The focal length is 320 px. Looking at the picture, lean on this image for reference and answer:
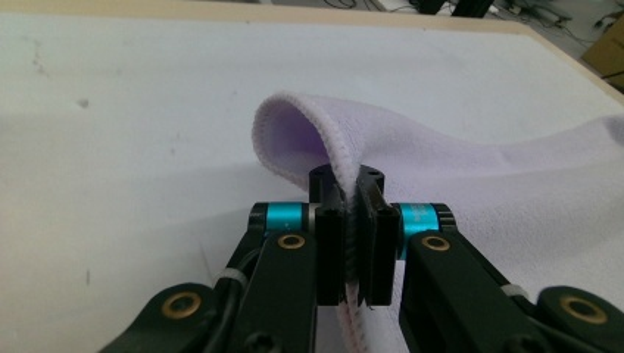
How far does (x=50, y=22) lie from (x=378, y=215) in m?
0.26

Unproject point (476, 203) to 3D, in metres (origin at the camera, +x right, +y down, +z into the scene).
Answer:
(0.096, 0.016, 0.187)

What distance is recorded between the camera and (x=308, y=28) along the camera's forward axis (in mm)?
289

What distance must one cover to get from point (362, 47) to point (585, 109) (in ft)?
0.81

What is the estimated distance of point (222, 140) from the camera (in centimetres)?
18.3

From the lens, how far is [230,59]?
23.2 cm

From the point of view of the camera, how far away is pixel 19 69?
0.585ft

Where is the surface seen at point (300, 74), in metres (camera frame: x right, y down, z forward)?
(-0.009, -0.077, 0.242)

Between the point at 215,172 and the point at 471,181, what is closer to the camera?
the point at 215,172

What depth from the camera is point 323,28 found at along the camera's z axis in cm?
29.6

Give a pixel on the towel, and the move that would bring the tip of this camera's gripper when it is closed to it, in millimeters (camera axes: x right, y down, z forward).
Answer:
[455,161], offset (85, -18, 97)

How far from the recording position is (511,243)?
0.18 meters

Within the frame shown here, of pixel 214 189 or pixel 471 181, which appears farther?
pixel 471 181

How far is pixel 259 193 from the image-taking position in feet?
0.55

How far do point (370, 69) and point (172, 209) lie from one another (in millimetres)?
198

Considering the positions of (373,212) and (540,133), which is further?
(540,133)

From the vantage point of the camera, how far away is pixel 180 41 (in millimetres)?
230

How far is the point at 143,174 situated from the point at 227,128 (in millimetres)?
54
